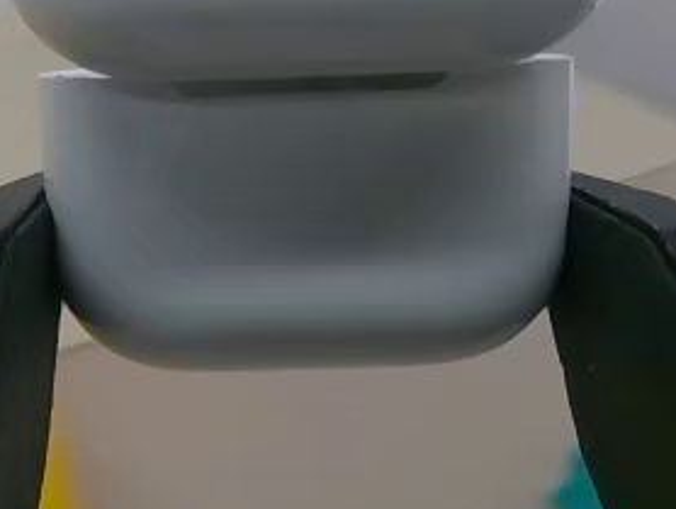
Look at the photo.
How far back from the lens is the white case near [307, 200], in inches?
Approx. 3.4 in

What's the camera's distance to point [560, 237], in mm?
Approx. 93 mm

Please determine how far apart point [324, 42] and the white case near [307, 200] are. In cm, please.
Approx. 1.7 cm

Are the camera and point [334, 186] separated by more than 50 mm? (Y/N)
Y

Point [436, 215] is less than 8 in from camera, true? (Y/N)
Y

